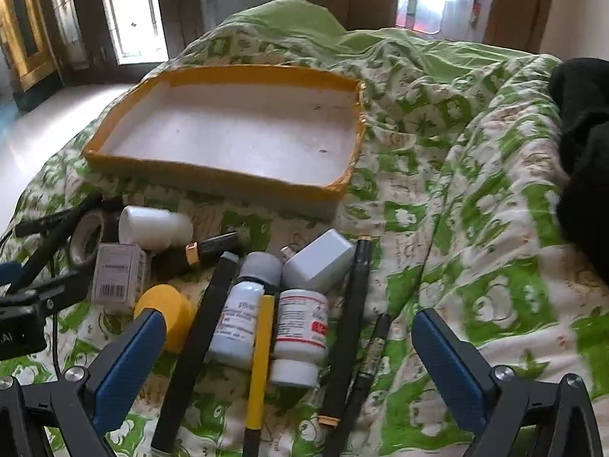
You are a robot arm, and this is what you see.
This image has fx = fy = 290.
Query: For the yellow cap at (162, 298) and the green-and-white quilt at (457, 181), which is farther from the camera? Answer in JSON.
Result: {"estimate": "green-and-white quilt"}
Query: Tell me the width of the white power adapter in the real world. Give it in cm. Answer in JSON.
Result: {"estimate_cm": 3.3}
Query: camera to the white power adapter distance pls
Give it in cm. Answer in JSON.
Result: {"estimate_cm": 19.1}
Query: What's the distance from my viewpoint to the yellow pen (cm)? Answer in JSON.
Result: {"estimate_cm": 16.5}
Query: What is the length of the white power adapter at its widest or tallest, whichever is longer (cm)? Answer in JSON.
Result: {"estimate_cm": 5.1}
